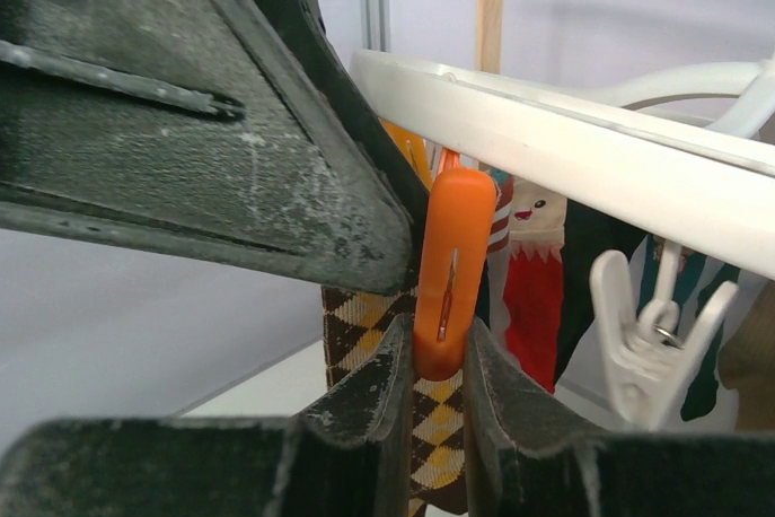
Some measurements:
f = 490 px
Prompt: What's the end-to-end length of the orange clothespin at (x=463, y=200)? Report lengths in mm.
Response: 56 mm

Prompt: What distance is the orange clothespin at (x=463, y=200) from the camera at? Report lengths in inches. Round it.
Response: 4 in

